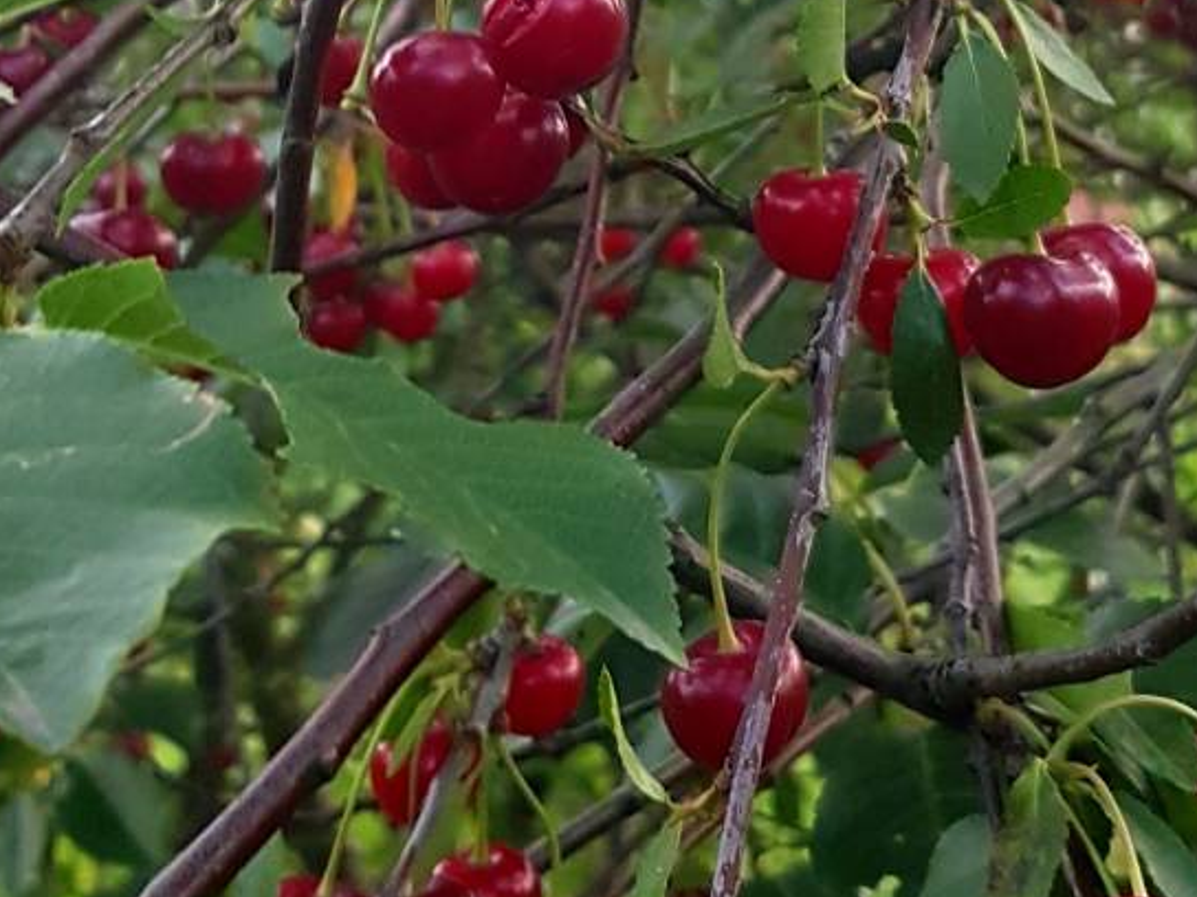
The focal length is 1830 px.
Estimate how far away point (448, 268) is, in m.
0.512
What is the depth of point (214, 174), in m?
0.435
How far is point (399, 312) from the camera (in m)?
0.511
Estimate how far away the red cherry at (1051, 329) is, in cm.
23.5
